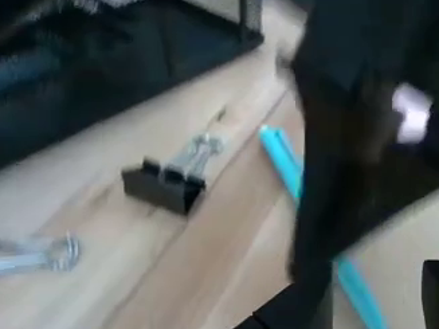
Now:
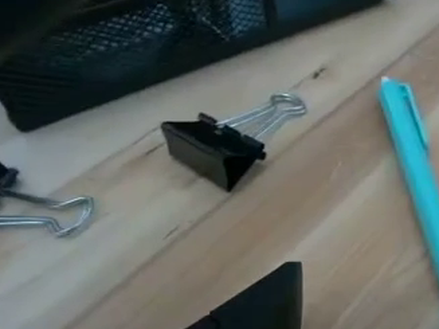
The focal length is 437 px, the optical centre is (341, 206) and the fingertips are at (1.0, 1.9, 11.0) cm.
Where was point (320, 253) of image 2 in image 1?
[263, 256]
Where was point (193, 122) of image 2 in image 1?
[142, 165]
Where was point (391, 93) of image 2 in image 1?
[270, 140]
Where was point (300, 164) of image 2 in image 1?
[230, 191]
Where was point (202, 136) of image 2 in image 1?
[159, 177]
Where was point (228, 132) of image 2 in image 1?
[173, 171]
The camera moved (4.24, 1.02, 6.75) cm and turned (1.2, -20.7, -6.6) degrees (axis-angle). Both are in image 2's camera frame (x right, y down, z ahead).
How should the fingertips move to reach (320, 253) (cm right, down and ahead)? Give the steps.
In image 1: (263, 256)
Lens distortion: small
With the camera's turn undone = (263, 256) rotated by (-1.2, 20.7, 6.6) degrees = (416, 265)
Shift in x = 416 − 320 = 96 px
Pixels from centre = 416 − 341 = 75 px
Depth = (focal length × move right − pixels from centre × move ahead) ÷ shift = (437 × 4.24 − 75 × 6.75) ÷ 96 = (1852.88 − 506.25) ÷ 96 = 1346.63 ÷ 96 = 14.0 cm
Right of the camera = (x − centre x) × depth ÷ focal length = (320 − 341) × 14.0 ÷ 437 = -0.7 cm
Down from the camera = (y − centre y) × depth ÷ focal length = (253 − 206) × 14.0 ÷ 437 = 1.5 cm
From the fingertips = (right, down, depth) − fingertips = (-0.7, 1.5, 14.0) − (1.0, 1.9, 11.0) = (-1.7, -0.4, 3.0) cm
Between the fingers? no
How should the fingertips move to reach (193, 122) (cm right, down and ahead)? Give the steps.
In image 1: (142, 165)
Lens distortion: small
With the camera's turn undone = (142, 165) rotated by (-1.2, 20.7, 6.6) degrees = (317, 165)
Shift in x = 317 − 193 = 124 px
Pixels from centre = 317 − 341 = -24 px
Depth = (focal length × move right − pixels from centre × move ahead) ÷ shift = (437 × 4.24 − (-24) × 6.75) ÷ 124 = (1852.88 − (-162)) ÷ 124 = 2014.88 ÷ 124 = 16.2 cm
Right of the camera = (x − centre x) × depth ÷ focal length = (193 − 341) × 16.2 ÷ 437 = -5.5 cm
Down from the camera = (y − centre y) × depth ÷ focal length = (122 − 206) × 16.2 ÷ 437 = -3.1 cm
From the fingertips = (right, down, depth) − fingertips = (-5.5, -3.1, 16.2) − (1.0, 1.9, 11.0) = (-6.5, -5.0, 5.2) cm
Between the fingers? no
